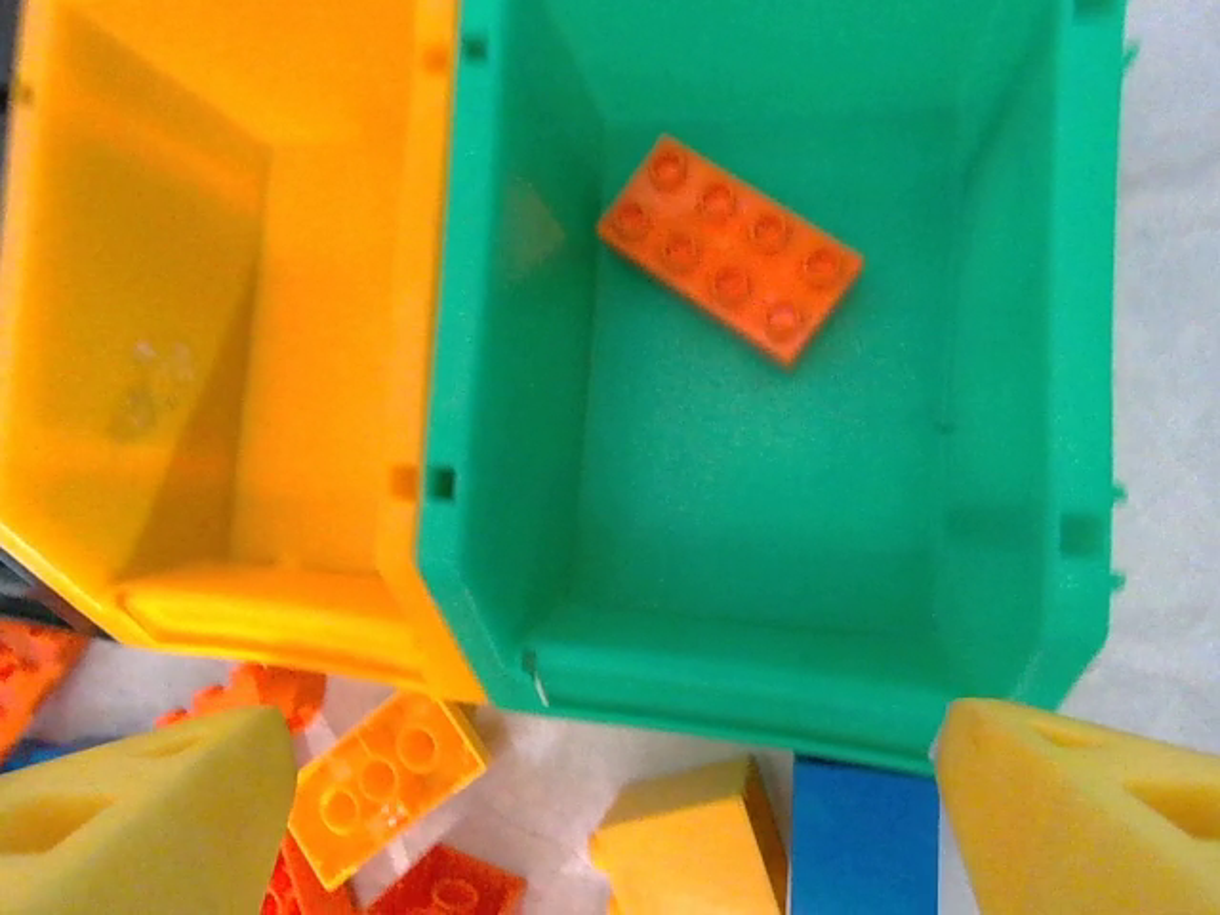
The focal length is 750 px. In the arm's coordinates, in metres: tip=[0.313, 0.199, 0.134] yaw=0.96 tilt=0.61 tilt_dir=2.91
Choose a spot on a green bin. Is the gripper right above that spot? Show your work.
Green bin: pixel (683, 534)
Where the gripper would land: (700, 646)
Offset right in the picture ~ -0.009 m
Offset up in the picture ~ 0.025 m
Picture right, in the arm's axes = (cos(yaw), sin(yaw)) = (cos(0.96), sin(0.96)) = (0.574, 0.819)
Picture up, in the arm's axes = (-sin(yaw), cos(yaw)) = (-0.819, 0.574)
Move = offset right * picture right + offset up * picture up = -0.009 * (0.574, 0.819) + 0.025 * (-0.819, 0.574) = (-0.026, 0.007) m
Goal = tip + move = (0.313, 0.199) + (-0.026, 0.007) = (0.287, 0.206) m
Distance to move = sqrt((-0.026)**2 + 0.007**2) = 0.027 m
Lined up (within 0.02 m)? 0.027 >= 0.02, so no
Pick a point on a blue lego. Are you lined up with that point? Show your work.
Blue lego: pixel (866, 824)
Where the gripper would land: (700, 646)
Offset right in the picture ~ 0.035 m
Offset up in the picture ~ -0.040 m
Picture right, in the arm's axes = (cos(yaw), sin(yaw)) = (cos(0.96), sin(0.96)) = (0.574, 0.819)
Picture up, in the arm's axes = (-sin(yaw), cos(yaw)) = (-0.819, 0.574)
Move = offset right * picture right + offset up * picture up = 0.035 * (0.574, 0.819) + (-0.040) * (-0.819, 0.574) = (0.053, 0.006) m
Goal = tip + move = (0.313, 0.199) + (0.053, 0.006) = (0.366, 0.205) m
Distance to move = sqrt(0.053**2 + 0.006**2) = 0.053 m
Lined up (within 0.02 m)? 0.053 >= 0.02, so no
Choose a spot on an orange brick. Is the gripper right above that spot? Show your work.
Orange brick: pixel (769, 275)
Where the gripper would land: (700, 646)
Offset right in the picture ~ 0.017 m
Offset up in the picture ~ 0.090 m
Picture right, in the arm's axes = (cos(yaw), sin(yaw)) = (cos(0.96), sin(0.96)) = (0.574, 0.819)
Picture up, in the arm's axes = (-sin(yaw), cos(yaw)) = (-0.819, 0.574)
Move = offset right * picture right + offset up * picture up = 0.017 * (0.574, 0.819) + 0.090 * (-0.819, 0.574) = (-0.064, 0.066) m
Goal = tip + move = (0.313, 0.199) + (-0.064, 0.066) = (0.249, 0.265) m
Distance to move = sqrt((-0.064)**2 + 0.066**2) = 0.092 m
Lined up (within 0.02 m)? 0.092 >= 0.02, so no
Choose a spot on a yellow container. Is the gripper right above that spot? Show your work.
Yellow container: pixel (225, 162)
Where the gripper would land: (700, 646)
Offset right in the picture ~ -0.150 m
Offset up in the picture ~ 0.145 m
Picture right, in the arm's axes = (cos(yaw), sin(yaw)) = (cos(0.96), sin(0.96)) = (0.574, 0.819)
Picture up, in the arm's axes = (-sin(yaw), cos(yaw)) = (-0.819, 0.574)
Move = offset right * picture right + offset up * picture up = -0.150 * (0.574, 0.819) + 0.145 * (-0.819, 0.574) = (-0.205, -0.040) m
Goal = tip + move = (0.313, 0.199) + (-0.205, -0.040) = (0.108, 0.159) m
Distance to move = sqrt((-0.205)**2 + (-0.040)**2) = 0.209 m
Lined up (within 0.02 m)? 0.209 >= 0.02, so no
